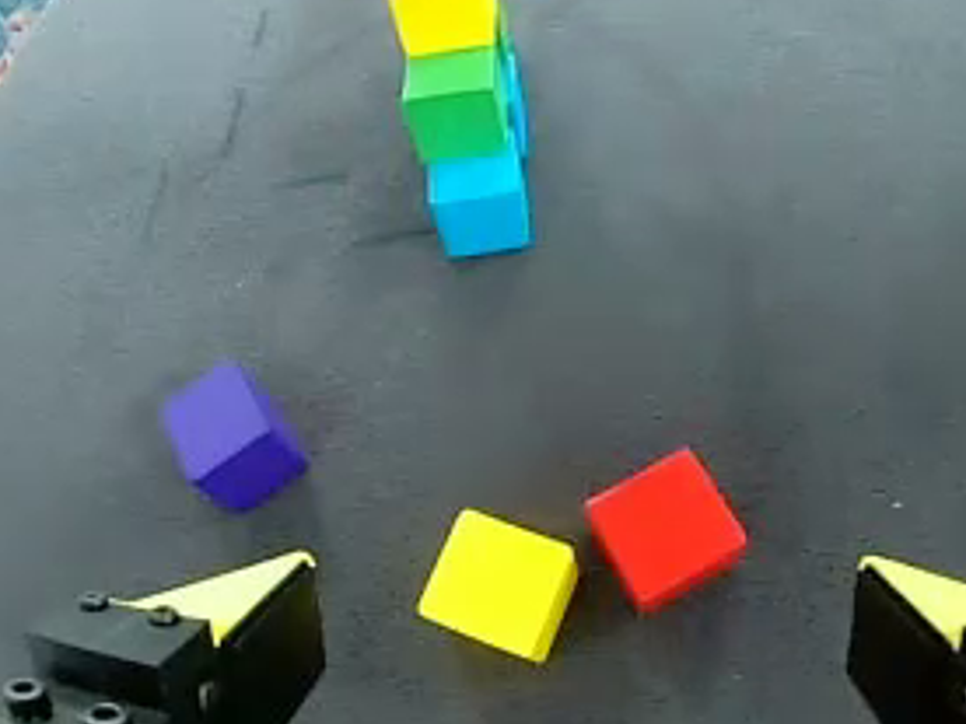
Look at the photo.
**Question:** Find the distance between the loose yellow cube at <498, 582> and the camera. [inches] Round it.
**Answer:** 7 in

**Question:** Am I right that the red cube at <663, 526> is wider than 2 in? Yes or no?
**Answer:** No

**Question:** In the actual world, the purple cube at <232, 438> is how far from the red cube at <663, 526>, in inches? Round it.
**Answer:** 5 in

